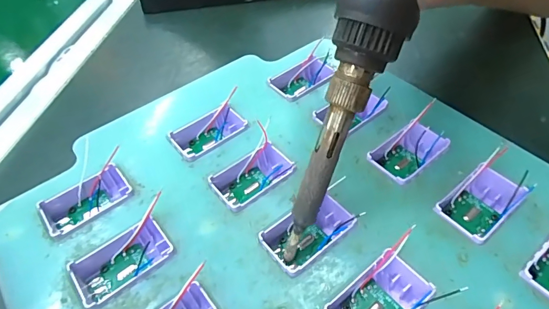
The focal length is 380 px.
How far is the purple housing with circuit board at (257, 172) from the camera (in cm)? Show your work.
Edges: (218, 197), (284, 155)
True size ~ 3.2 cm
Size in pixels = sqrt((284 - 218)**2 + (197 - 155)**2) = 78 px
Depth = focal length * true size / size in pixels = 380 * 3.2 / 78 = 15.6 cm
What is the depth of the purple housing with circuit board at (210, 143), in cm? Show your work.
Edges: (176, 150), (241, 116)
True size ~ 3.3 cm
Size in pixels = sqrt((241 - 176)**2 + (150 - 116)**2) = 73 px
Depth = focal length * true size / size in pixels = 380 * 3.3 / 73 = 17.2 cm
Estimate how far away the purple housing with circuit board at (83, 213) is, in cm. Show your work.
Edges: (44, 223), (126, 179)
True size ~ 3.7 cm
Size in pixels = sqrt((126 - 44)**2 + (223 - 179)**2) = 93 px
Depth = focal length * true size / size in pixels = 380 * 3.7 / 93 = 15.1 cm
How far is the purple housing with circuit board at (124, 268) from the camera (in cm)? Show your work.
Edges: (75, 289), (166, 236)
True size ~ 3.6 cm
Size in pixels = sqrt((166 - 75)**2 + (289 - 236)**2) = 105 px
Depth = focal length * true size / size in pixels = 380 * 3.6 / 105 = 13.0 cm
